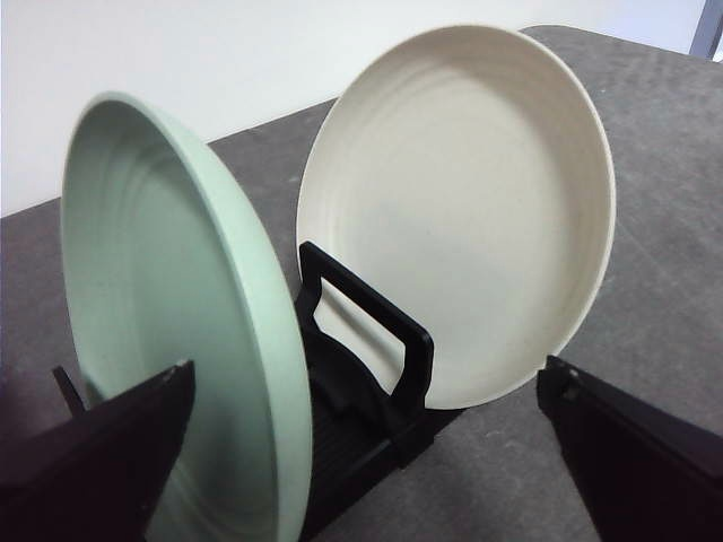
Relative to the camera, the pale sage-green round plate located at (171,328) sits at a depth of 0.22 meters.
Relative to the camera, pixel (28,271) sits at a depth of 0.44 meters.
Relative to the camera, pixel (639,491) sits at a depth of 0.09 meters.
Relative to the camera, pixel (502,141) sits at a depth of 0.28 meters.
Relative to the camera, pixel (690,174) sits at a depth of 0.50 meters.
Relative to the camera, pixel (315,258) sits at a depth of 0.31 meters.
